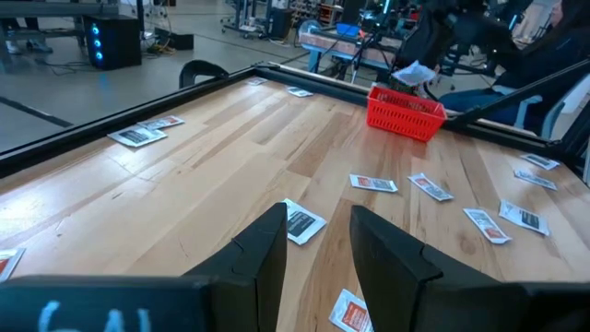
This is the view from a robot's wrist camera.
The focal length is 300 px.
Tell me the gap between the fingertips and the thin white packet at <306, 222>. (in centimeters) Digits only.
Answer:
22
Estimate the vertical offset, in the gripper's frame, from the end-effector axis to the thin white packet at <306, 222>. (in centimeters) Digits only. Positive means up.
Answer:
-11
